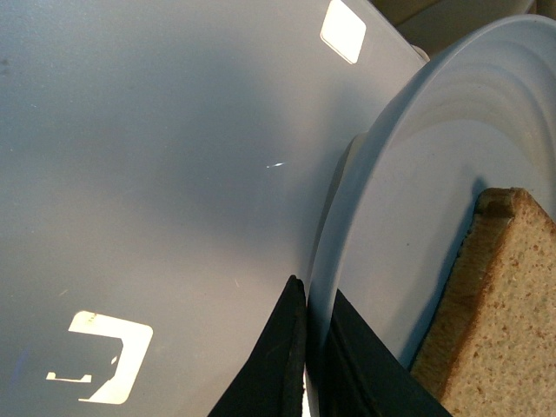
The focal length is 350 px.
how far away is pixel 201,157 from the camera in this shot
Somewhere near 35.0 cm.
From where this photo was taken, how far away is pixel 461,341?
Looks like 12.8 cm.
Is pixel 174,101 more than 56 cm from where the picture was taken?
nope
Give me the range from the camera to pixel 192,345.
33.2 cm from the camera.
